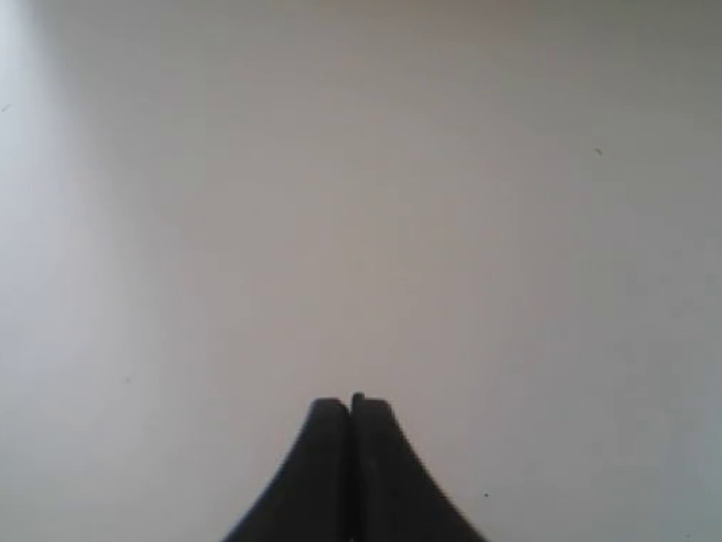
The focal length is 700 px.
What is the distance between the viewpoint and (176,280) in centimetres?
32.4

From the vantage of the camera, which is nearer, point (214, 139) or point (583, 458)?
point (583, 458)

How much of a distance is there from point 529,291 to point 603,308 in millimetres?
32

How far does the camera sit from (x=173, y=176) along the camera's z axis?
38.4 cm

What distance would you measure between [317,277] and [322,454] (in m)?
0.232

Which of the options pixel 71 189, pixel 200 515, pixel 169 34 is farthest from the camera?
pixel 169 34

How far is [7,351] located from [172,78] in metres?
0.237

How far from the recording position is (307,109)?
43.5 cm

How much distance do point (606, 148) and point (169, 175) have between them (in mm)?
246

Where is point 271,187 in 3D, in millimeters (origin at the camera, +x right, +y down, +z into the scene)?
(-48, -45, 376)

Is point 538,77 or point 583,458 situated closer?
point 583,458

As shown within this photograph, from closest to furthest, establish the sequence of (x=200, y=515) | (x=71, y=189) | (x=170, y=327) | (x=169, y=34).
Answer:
1. (x=200, y=515)
2. (x=170, y=327)
3. (x=71, y=189)
4. (x=169, y=34)

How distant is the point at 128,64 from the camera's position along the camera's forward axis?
47.6cm

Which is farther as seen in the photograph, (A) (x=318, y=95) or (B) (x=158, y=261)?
(A) (x=318, y=95)

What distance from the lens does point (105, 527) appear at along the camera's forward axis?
0.236m

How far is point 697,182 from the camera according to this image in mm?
377

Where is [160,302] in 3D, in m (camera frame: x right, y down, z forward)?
(-0.090, 0.014, 0.313)

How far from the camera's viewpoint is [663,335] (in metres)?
0.301

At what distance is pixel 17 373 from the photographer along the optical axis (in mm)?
283

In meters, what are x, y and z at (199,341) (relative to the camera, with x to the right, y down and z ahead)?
(-0.069, 0.030, 0.296)

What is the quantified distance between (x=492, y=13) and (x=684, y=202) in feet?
0.768

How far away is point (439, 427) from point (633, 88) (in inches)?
11.22

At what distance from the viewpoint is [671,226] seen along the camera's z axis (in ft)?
1.154
